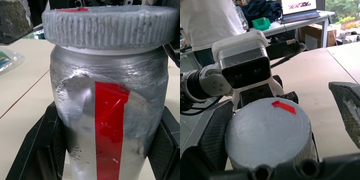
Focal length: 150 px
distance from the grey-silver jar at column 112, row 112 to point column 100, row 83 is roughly 0.012 m
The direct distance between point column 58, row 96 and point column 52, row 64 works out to 0.014 m.
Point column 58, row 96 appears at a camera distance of 0.063 m.
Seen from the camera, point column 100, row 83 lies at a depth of 0.055 m.
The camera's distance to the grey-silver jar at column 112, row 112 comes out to 0.057 m.
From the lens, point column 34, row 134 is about 0.063 m away.
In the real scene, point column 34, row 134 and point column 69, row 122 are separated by 0.016 m, point to point.
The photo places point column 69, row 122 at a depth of 0.065 m.
